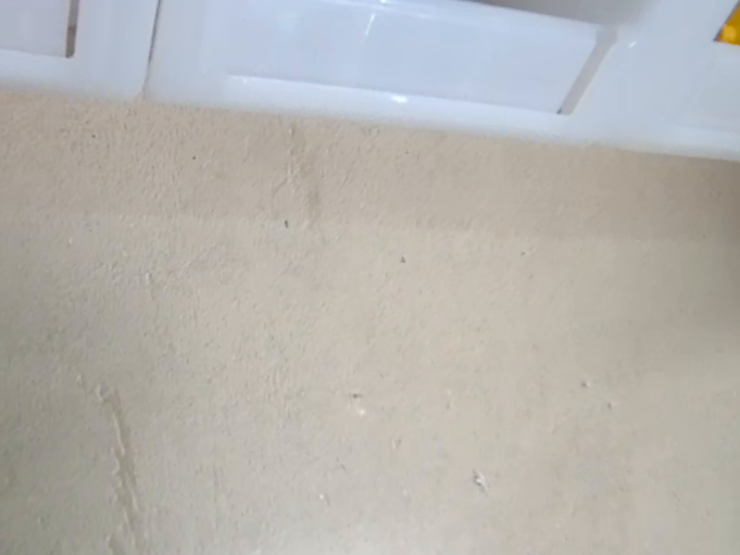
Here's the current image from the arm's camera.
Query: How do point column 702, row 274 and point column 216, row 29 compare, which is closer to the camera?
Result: point column 216, row 29
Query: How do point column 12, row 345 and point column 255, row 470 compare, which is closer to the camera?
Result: point column 12, row 345
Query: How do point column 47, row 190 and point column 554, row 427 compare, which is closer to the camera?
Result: point column 47, row 190
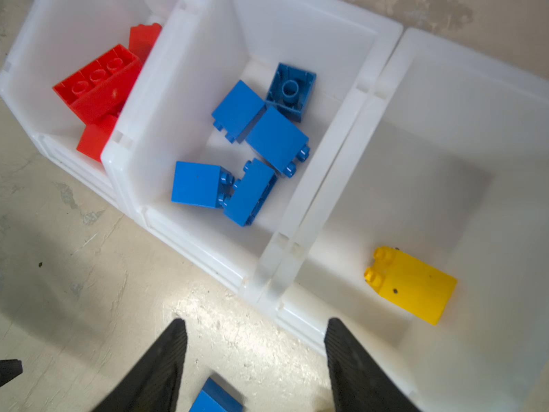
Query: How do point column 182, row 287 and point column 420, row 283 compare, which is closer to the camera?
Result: point column 420, row 283
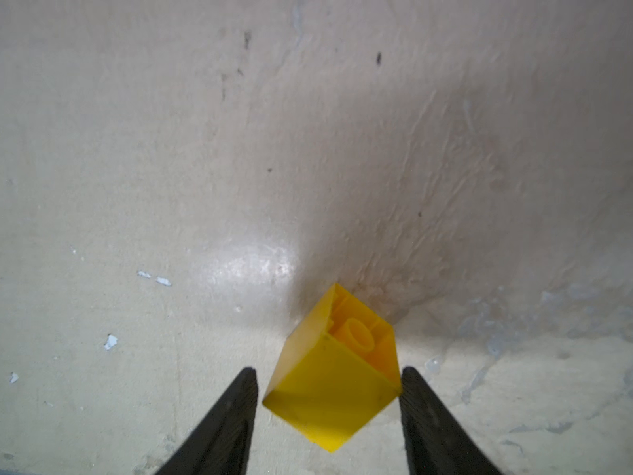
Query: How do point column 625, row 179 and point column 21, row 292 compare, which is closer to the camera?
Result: point column 625, row 179
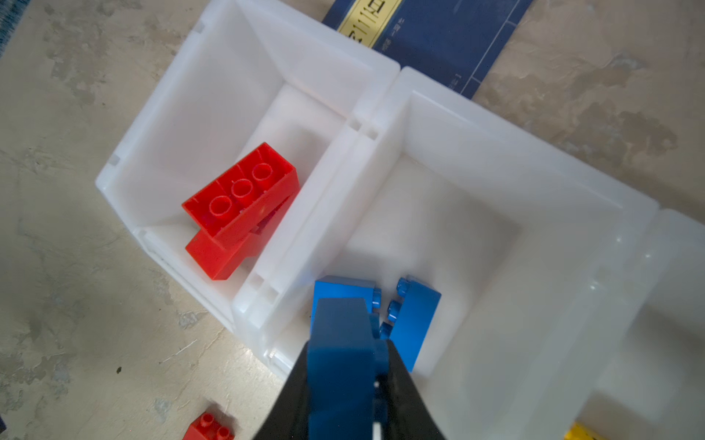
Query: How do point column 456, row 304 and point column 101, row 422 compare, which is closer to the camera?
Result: point column 456, row 304
